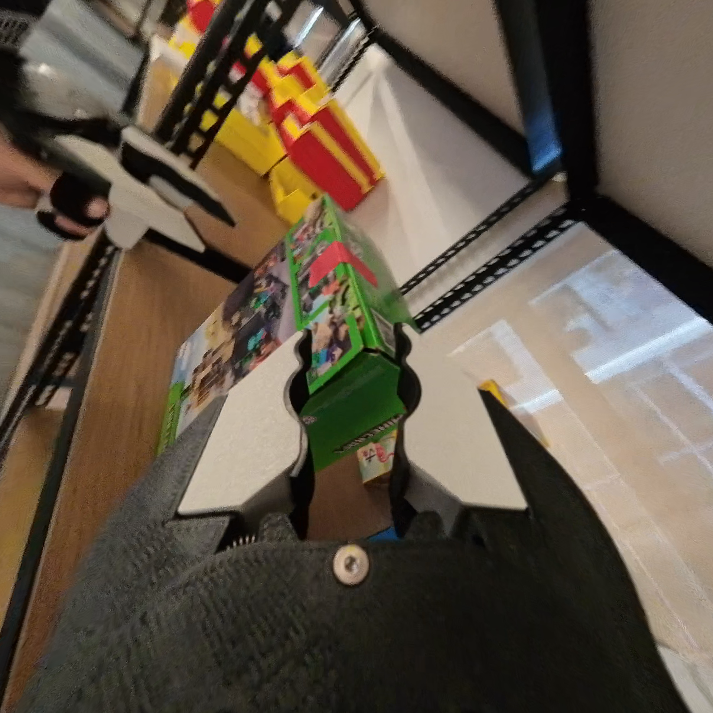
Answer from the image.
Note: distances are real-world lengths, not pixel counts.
pixel (122, 9) to pixel (298, 347) straight line: 6425 millimeters
Distance (pixel (329, 365), pixel (544, 553)): 129 millimeters
depth to pixel (122, 9): 3784 millimeters
pixel (276, 470) vs pixel (149, 178) closest: pixel (276, 470)
larger camera distance pixel (544, 553) or pixel (298, 347): pixel (298, 347)
sensor-to-pixel (9, 497) distance: 548 millimeters
